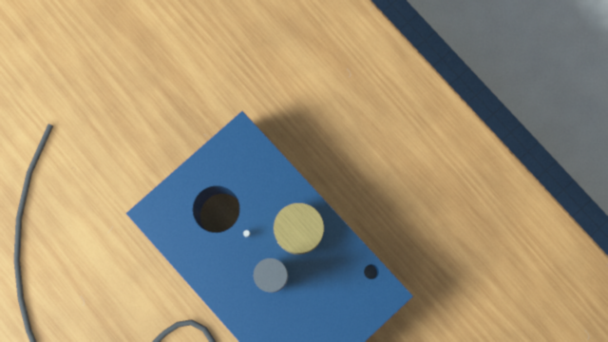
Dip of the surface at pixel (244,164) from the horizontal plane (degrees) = 0
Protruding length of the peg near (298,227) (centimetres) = 2.2
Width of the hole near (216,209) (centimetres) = 3.6
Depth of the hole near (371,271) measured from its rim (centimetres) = 1.4
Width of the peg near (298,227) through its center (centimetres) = 3.7
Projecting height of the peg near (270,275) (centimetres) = 5.3
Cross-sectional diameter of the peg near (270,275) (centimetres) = 2.3
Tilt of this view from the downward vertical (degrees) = 9
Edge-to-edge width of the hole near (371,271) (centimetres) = 1.1
